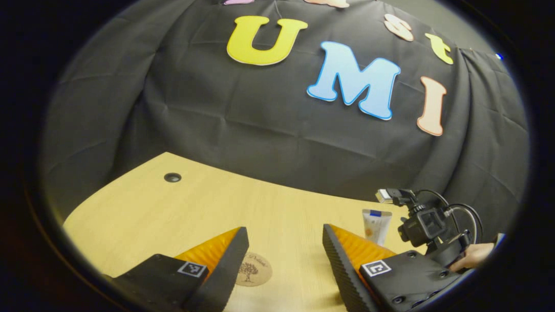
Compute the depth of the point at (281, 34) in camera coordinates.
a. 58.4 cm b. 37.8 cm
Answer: a
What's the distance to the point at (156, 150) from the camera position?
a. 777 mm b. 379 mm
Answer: a
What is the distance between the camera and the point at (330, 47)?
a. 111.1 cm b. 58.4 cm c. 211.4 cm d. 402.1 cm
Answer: b
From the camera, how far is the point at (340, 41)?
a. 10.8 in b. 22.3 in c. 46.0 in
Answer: b
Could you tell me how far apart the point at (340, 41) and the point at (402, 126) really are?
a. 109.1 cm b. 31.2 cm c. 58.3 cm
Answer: c
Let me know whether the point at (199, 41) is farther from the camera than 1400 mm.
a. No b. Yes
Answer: a
